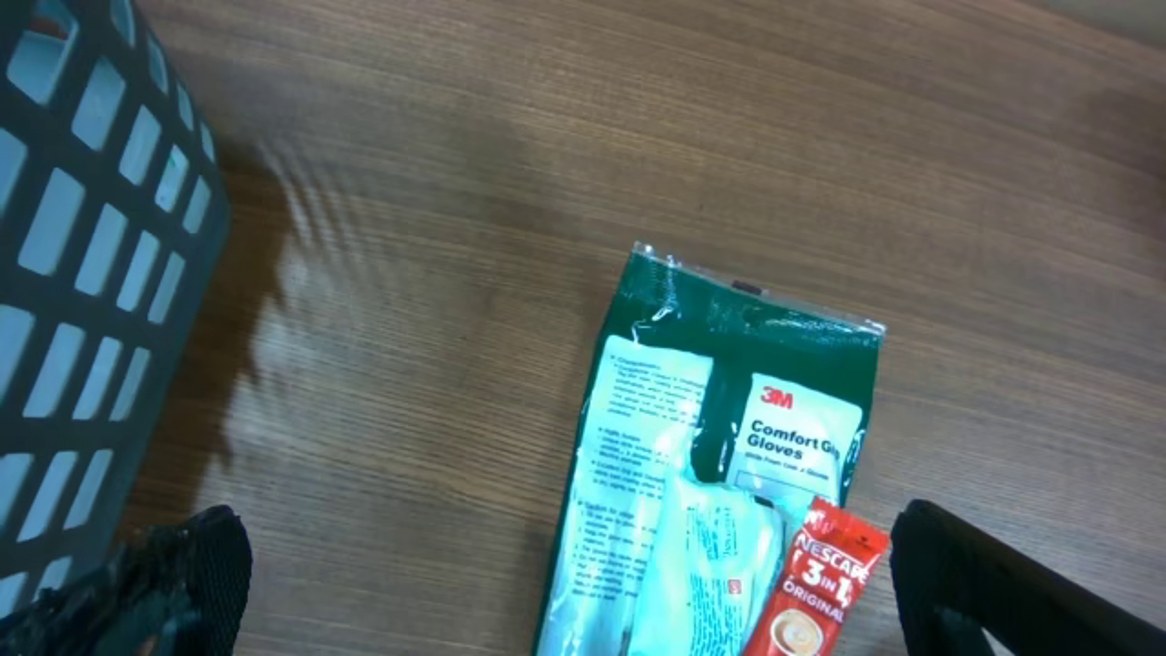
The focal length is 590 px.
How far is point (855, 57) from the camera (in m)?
0.35
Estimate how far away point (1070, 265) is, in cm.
34.4
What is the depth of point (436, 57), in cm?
31.4
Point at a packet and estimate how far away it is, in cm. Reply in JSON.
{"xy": [840, 545], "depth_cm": 23.3}
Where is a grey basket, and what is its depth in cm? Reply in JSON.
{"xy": [115, 210], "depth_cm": 17.6}
